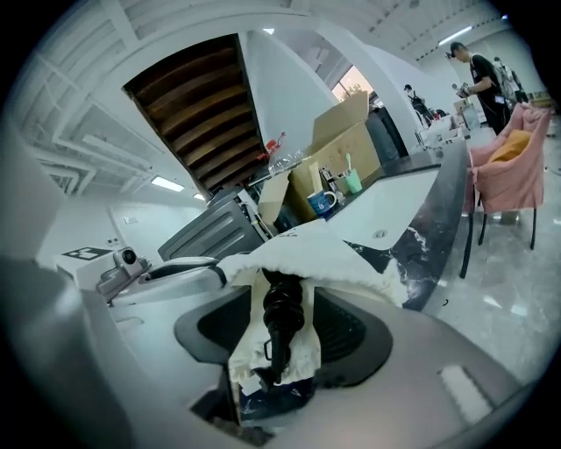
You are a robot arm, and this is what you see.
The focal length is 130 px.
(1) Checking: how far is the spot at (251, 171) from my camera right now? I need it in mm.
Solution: 2334
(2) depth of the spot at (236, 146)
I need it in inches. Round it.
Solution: 72
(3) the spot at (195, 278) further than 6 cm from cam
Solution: Yep.
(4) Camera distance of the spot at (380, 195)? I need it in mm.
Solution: 400
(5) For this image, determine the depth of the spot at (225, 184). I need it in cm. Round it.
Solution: 224
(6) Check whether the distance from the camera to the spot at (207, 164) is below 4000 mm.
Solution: Yep.
